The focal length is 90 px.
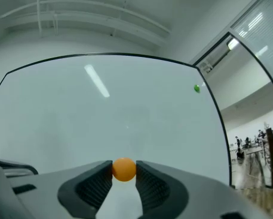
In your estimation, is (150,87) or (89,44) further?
(89,44)

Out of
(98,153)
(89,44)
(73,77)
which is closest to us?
(98,153)

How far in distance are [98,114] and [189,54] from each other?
1.601m

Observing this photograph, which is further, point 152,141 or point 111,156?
point 152,141

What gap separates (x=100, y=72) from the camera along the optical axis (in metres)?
0.288

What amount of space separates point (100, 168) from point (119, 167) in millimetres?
29

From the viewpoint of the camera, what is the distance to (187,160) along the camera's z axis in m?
0.211

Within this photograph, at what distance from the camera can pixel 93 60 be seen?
0.313m

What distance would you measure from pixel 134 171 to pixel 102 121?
0.150m

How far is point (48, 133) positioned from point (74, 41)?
1.665 metres

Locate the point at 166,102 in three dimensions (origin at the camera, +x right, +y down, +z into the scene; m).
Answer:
(0.095, -0.023, 0.282)

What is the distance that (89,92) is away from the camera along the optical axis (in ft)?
0.801

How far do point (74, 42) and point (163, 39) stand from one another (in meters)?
1.695

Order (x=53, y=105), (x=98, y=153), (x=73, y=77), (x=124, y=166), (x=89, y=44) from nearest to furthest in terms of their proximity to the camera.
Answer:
(x=124, y=166) → (x=98, y=153) → (x=53, y=105) → (x=73, y=77) → (x=89, y=44)

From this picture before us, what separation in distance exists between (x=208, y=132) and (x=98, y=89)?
38.8 cm

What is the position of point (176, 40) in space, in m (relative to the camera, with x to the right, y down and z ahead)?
(0.774, -1.282, 1.429)

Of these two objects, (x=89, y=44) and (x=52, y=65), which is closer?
(x=52, y=65)

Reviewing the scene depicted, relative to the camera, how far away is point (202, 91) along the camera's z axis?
353 mm

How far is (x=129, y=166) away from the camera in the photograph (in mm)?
99

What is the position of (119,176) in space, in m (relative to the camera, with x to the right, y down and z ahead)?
(-0.019, 0.084, 0.095)

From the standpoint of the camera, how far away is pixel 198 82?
377mm

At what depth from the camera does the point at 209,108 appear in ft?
1.039

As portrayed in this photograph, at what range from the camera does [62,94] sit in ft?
0.732
